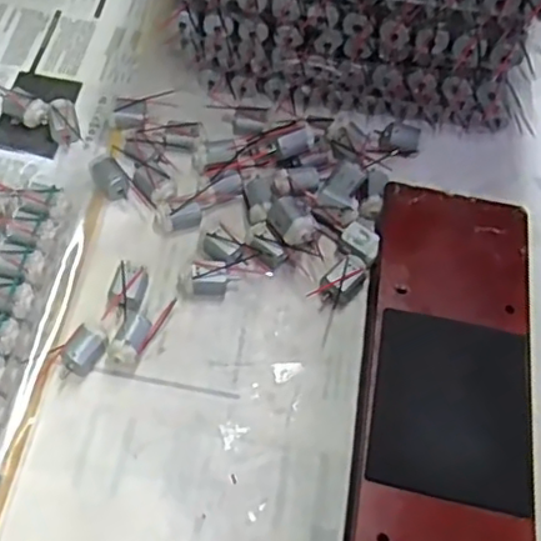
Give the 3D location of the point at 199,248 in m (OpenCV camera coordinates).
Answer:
(-0.044, -0.013, 0.435)

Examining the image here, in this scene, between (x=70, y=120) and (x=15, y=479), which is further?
(x=70, y=120)

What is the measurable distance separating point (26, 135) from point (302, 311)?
8.74 inches

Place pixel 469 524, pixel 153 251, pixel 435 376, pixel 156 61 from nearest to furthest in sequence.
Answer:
pixel 469 524 < pixel 435 376 < pixel 153 251 < pixel 156 61

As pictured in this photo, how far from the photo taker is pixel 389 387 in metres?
0.379

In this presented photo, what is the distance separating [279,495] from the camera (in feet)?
1.205

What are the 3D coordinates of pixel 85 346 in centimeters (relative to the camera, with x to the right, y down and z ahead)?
(-10.1, 4.2, 37.9)

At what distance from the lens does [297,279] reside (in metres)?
0.438

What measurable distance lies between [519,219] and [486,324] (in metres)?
0.078

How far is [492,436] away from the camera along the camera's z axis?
1.199ft

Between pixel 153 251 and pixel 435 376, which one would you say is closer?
pixel 435 376

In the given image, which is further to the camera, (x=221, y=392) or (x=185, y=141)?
(x=185, y=141)

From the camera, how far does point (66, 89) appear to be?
50.0 centimetres

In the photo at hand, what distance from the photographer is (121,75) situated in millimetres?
512

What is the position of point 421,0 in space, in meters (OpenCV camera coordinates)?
(0.084, -0.152, 0.425)

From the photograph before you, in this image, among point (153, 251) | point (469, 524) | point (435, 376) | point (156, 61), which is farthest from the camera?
point (156, 61)

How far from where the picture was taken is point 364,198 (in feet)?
1.500

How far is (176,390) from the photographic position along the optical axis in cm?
39.1

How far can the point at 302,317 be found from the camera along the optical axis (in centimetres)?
42.4

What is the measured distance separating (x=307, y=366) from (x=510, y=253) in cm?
13.7

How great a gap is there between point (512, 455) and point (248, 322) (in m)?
0.156

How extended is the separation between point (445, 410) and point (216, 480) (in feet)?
0.402

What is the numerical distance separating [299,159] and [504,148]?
0.470ft
